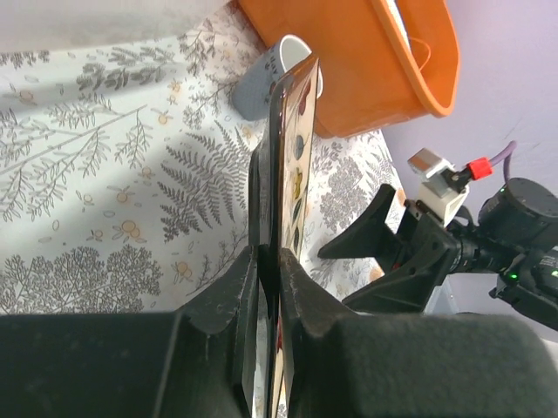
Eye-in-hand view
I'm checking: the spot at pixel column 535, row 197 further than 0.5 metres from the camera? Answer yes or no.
no
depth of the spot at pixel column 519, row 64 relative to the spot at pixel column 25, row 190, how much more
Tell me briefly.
About 0.321 metres.
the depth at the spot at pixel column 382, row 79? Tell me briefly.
It's 0.383 metres away.
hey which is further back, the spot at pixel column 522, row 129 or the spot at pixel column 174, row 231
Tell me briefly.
The spot at pixel column 522, row 129 is farther.
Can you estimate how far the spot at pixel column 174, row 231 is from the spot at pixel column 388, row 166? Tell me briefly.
My estimate is 0.491 metres.
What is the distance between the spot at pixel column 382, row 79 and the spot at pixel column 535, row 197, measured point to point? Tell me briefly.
I'd say 0.199 metres.
